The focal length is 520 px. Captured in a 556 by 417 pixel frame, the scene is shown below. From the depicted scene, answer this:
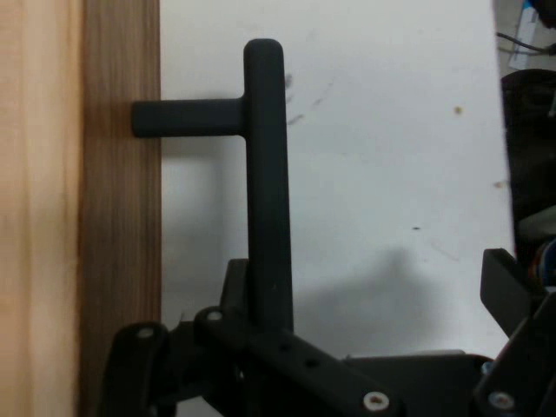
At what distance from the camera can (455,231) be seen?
0.793ft

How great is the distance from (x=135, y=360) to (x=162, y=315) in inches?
4.79

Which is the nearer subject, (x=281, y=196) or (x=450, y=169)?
(x=281, y=196)

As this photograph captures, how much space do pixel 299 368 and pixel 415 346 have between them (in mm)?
142

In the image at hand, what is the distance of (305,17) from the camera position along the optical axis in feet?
0.845

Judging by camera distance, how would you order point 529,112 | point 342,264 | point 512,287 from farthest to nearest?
point 529,112 → point 342,264 → point 512,287

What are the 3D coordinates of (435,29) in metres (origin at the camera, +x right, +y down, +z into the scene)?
(0.076, -0.087, 0.257)

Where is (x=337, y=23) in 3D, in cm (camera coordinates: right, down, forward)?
(2.9, -9.0, 25.7)

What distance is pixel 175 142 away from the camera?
0.247 metres

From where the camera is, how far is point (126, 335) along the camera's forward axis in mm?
126

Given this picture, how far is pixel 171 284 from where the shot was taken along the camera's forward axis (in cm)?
23.7

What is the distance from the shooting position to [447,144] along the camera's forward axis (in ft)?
0.814

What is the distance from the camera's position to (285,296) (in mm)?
169

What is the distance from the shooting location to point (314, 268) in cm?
23.9

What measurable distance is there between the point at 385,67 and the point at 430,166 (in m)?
0.053

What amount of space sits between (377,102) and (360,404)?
18.2 cm

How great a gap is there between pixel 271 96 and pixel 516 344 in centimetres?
11.0

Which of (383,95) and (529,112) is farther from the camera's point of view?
(529,112)

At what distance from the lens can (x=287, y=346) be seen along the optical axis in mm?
116

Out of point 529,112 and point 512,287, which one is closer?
point 512,287

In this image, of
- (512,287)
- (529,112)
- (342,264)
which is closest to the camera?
(512,287)

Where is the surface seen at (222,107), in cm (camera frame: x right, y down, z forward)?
(-2.0, -3.6, 18.6)

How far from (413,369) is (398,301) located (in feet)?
0.414
